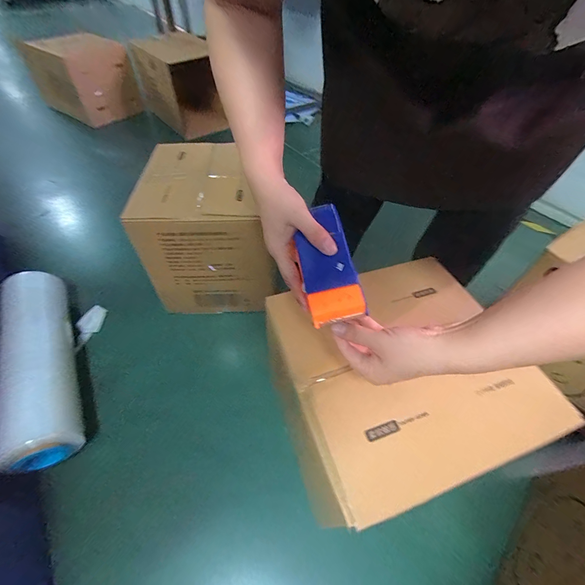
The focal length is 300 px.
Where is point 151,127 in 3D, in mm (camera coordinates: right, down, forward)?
(-951, -1115, 1994)

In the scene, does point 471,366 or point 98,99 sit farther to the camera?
point 98,99

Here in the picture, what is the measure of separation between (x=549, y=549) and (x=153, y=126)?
100.81 inches

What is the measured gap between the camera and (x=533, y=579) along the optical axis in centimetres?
48.0

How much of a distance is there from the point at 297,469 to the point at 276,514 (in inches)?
3.85

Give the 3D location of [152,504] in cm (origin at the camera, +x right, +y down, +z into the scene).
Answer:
(-29.8, 45.1, 62.9)

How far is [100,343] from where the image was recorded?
0.831 m

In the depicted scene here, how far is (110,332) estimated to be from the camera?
86.8 centimetres

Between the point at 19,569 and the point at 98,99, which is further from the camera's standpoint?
the point at 98,99

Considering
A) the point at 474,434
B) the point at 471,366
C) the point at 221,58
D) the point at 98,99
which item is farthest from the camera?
the point at 98,99

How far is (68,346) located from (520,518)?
1.124 meters

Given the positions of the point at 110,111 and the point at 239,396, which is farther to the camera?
the point at 110,111

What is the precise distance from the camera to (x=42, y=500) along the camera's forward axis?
55.9 cm

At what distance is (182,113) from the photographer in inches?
62.81

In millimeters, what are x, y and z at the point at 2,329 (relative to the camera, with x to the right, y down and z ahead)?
(-678, 87, 690)

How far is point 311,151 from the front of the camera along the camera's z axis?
52.0 cm

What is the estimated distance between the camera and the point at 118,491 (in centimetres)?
62.6

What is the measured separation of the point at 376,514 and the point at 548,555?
40.6 cm

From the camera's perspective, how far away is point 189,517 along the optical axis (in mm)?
624

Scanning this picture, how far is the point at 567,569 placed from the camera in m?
0.436

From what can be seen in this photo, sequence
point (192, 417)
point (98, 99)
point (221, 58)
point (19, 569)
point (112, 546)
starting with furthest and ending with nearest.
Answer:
point (98, 99) → point (192, 417) → point (112, 546) → point (19, 569) → point (221, 58)

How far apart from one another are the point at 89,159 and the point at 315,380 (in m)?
1.844

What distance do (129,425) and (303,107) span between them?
777mm
